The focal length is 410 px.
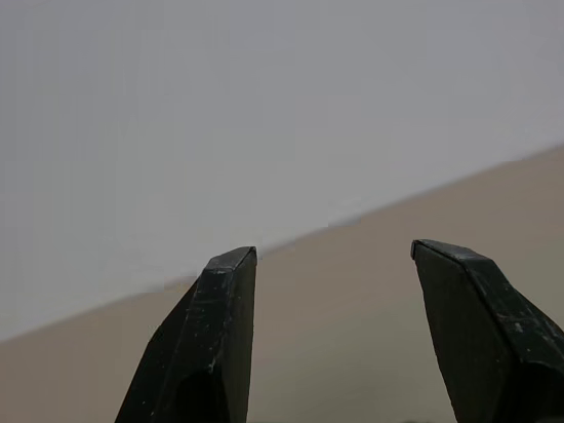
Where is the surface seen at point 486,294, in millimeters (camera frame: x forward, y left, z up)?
(69, -36, -14)

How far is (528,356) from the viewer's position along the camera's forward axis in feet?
0.20

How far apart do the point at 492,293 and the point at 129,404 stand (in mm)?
62

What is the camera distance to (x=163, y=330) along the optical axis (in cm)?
6.6

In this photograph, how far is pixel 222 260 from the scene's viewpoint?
0.281ft

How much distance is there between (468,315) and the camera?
72 millimetres

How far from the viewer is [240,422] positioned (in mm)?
73

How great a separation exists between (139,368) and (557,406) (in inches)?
2.54

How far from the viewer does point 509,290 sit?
2.71 inches

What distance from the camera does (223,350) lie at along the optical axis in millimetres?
63

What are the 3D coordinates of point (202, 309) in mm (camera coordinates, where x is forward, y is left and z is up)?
(68, 13, -17)

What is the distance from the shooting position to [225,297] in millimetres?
71

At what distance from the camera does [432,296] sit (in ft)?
0.30

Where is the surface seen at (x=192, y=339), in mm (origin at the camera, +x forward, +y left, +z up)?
(63, 14, -20)

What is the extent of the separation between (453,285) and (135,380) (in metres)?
0.06
